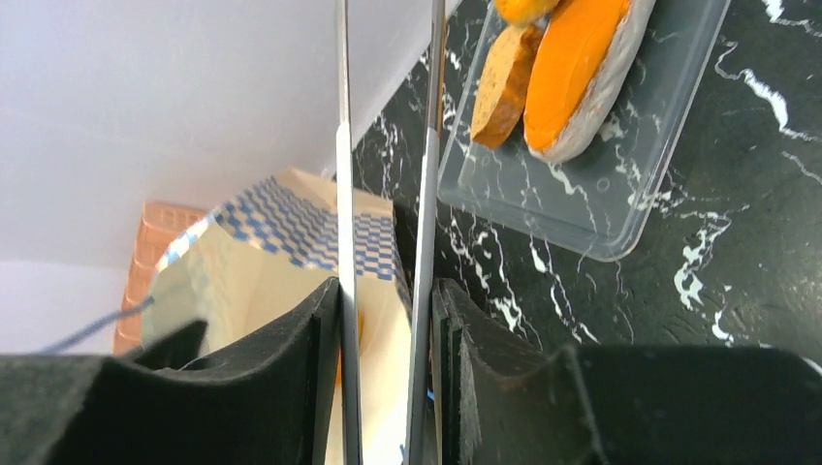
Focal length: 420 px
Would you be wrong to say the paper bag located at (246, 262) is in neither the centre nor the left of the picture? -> Yes.
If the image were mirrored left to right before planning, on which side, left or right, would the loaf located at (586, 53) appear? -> Left.
